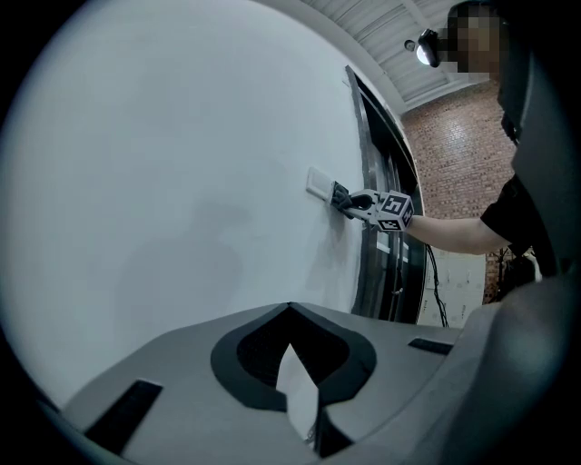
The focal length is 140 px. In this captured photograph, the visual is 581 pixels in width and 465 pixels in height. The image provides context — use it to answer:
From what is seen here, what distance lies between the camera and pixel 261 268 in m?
0.29

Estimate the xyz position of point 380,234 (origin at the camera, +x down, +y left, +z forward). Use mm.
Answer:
(48, -736, 987)

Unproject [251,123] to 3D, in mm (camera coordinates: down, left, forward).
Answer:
(-279, 101, 301)

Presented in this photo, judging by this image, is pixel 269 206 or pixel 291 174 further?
pixel 291 174

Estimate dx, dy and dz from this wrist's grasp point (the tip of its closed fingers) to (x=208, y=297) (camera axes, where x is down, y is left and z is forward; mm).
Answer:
(78, 163, 114)

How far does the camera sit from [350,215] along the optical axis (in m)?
0.41

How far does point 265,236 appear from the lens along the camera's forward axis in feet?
0.98

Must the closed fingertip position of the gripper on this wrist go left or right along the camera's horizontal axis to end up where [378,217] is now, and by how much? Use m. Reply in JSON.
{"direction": "right", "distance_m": 0.212}

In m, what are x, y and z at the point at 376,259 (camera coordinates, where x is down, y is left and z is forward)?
(0.122, -0.345, 0.487)

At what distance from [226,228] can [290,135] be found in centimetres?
32.3

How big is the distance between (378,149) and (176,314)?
1.89 meters

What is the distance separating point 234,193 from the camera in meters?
0.27

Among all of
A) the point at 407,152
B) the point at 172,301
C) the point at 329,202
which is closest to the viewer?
the point at 172,301

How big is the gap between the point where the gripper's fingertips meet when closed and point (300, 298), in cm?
25.2

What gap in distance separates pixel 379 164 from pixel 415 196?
43.75 inches

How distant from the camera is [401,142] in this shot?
138.6 centimetres

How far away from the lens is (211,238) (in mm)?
240

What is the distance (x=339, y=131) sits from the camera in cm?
51.7

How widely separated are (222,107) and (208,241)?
33.6 centimetres

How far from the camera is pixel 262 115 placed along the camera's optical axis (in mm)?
321

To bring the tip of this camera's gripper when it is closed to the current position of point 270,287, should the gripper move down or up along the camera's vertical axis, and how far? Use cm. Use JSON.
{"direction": "down", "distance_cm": 7.8}

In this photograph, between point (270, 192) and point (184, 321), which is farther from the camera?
point (270, 192)

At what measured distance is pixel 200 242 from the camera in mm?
229

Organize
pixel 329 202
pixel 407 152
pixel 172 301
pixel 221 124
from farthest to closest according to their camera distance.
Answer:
pixel 407 152, pixel 329 202, pixel 221 124, pixel 172 301

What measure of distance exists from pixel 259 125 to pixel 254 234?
291mm

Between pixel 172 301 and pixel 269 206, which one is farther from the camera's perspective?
pixel 269 206

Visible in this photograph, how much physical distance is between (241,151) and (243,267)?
262 mm
